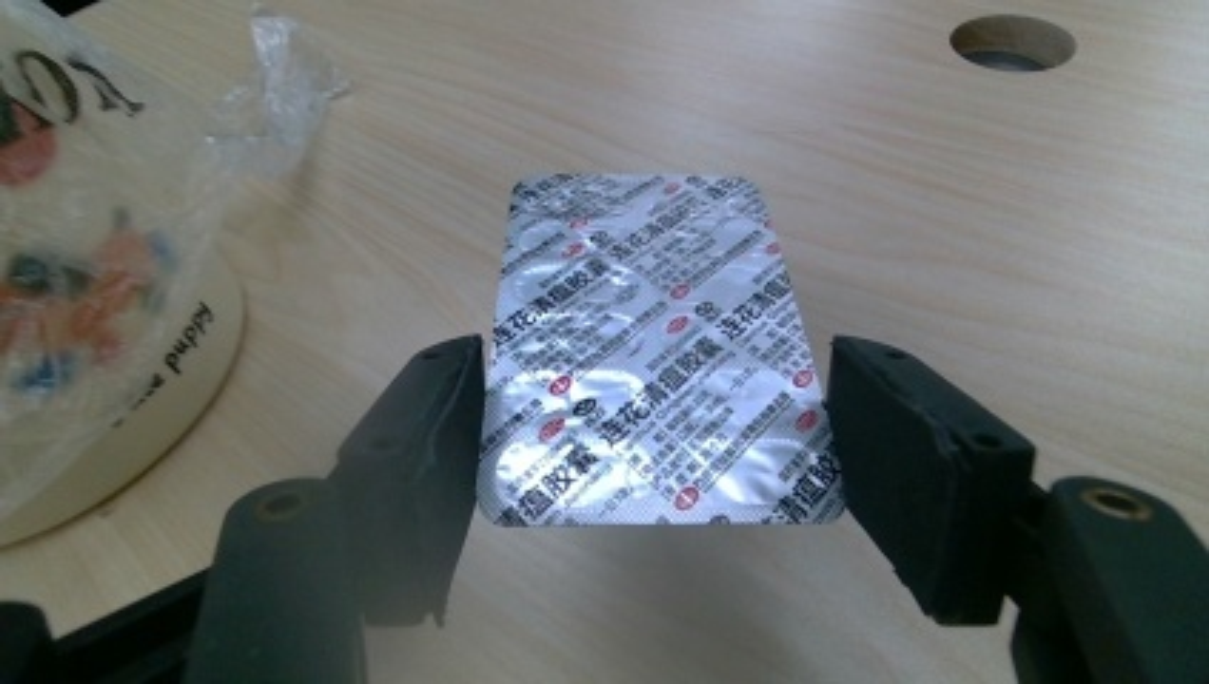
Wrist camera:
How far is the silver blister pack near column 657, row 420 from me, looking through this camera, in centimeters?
About 8.7cm
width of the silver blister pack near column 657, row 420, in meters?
About 0.049m
